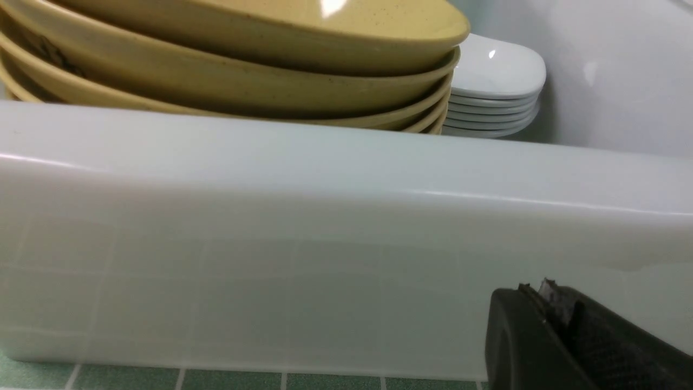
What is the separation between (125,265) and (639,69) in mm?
318

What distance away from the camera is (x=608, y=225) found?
0.130 metres

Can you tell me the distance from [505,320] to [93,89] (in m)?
0.142

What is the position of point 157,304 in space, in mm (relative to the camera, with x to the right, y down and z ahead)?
(-67, 36, 171)

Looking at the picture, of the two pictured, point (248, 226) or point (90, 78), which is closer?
point (248, 226)

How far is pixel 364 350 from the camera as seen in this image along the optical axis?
20.6cm

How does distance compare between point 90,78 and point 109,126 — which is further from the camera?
point 90,78

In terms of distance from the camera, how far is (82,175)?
116 mm

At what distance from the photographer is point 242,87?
0.164 metres

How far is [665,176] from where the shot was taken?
0.139 m

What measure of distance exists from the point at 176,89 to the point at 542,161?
11.8cm

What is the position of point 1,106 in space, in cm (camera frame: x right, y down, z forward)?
(-8.9, -2.4, 12.5)

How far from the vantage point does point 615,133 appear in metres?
0.325

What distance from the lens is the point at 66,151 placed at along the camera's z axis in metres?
0.117

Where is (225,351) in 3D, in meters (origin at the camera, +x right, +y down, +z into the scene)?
(-0.052, 0.064, 0.208)

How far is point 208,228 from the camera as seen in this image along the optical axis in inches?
5.12

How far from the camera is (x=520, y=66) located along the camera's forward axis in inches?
16.40

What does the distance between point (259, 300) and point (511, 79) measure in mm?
311

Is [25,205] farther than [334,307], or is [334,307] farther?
[334,307]

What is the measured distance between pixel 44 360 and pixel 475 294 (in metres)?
0.194

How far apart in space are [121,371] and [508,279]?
180 mm
